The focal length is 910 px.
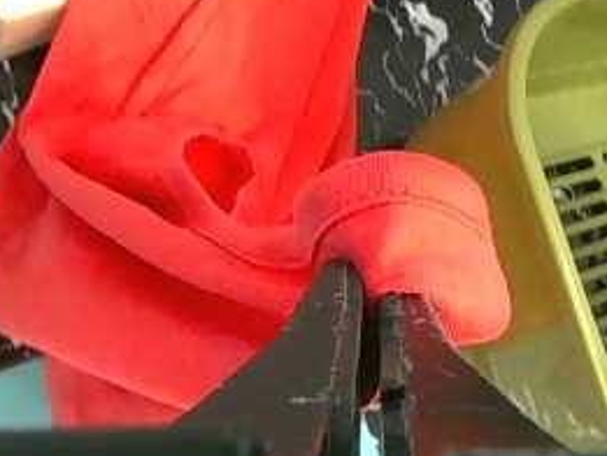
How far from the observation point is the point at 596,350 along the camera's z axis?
0.38m

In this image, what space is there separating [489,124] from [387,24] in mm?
192

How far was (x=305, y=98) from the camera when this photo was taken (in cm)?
52.3

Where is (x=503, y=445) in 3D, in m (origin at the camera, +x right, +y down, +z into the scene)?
(0.017, 0.019, 0.078)

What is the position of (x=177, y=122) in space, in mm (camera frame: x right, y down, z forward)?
(-63, -55, 468)

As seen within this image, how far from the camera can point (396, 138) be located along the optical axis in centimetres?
57.0

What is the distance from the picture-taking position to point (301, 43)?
513mm

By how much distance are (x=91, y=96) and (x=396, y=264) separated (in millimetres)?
348

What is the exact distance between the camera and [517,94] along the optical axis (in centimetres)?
39.8

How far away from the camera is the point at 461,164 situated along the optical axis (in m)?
0.45

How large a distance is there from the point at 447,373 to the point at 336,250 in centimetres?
5.0

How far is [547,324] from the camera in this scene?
41.0cm

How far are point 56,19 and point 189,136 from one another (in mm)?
92

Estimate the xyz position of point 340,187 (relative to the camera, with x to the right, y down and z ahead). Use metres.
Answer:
(0.006, -0.007, 0.149)

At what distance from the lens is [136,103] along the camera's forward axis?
1.516 feet

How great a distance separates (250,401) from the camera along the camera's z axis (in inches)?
3.61

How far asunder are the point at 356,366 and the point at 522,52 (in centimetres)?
33.2

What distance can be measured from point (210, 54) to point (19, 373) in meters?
0.18

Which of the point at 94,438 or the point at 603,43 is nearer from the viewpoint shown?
the point at 94,438
